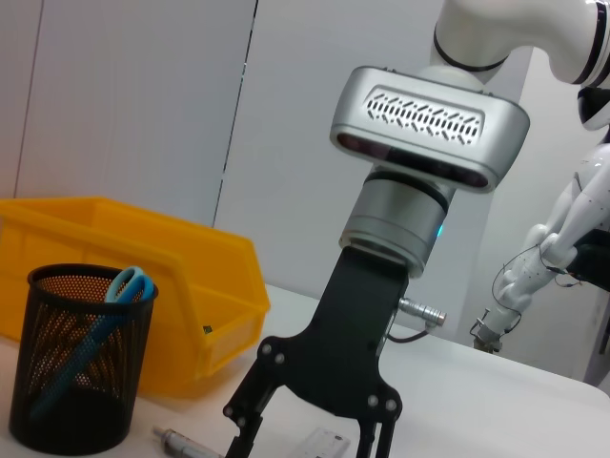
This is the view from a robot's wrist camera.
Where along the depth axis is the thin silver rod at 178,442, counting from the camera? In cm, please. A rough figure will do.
About 40 cm

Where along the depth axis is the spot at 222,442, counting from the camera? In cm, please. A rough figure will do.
About 42 cm

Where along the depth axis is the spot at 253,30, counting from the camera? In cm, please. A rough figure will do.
About 89 cm

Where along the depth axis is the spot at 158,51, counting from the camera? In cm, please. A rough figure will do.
About 69 cm

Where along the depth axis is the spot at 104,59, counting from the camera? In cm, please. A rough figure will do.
About 61 cm

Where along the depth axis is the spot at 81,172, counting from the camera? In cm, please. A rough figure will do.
About 62 cm

